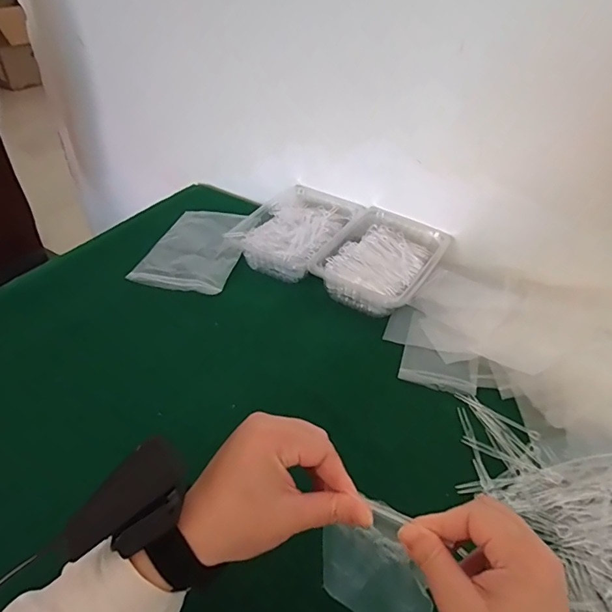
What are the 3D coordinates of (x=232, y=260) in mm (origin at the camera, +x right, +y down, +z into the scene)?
(-102, -63, 646)

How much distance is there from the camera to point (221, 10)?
85.8 centimetres

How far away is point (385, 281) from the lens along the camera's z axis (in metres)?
0.569

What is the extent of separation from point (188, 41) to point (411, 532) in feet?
3.014

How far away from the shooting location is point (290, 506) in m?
0.278

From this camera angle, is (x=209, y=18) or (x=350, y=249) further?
(x=209, y=18)

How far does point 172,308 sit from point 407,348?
28.8 centimetres

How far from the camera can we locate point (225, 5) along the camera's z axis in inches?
33.64

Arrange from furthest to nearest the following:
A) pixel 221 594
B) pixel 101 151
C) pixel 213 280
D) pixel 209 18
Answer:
pixel 101 151 → pixel 209 18 → pixel 213 280 → pixel 221 594

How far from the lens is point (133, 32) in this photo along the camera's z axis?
84.1 cm

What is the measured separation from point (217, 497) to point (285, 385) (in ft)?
0.761

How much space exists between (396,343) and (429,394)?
0.252 ft

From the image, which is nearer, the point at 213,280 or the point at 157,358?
the point at 157,358

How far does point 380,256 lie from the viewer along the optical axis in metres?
0.599

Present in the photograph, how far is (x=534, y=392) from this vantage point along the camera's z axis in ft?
1.551

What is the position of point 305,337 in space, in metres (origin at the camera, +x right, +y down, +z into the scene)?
(-0.001, 0.036, 0.538)

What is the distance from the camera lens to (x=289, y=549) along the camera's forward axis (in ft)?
1.510

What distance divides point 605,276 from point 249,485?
51.8 cm

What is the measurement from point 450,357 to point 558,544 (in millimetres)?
201

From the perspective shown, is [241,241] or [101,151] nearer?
[241,241]

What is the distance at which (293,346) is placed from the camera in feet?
1.737

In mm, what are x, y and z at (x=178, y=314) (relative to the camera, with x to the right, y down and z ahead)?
(-156, 11, 571)

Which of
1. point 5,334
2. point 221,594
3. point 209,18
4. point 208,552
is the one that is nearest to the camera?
point 208,552
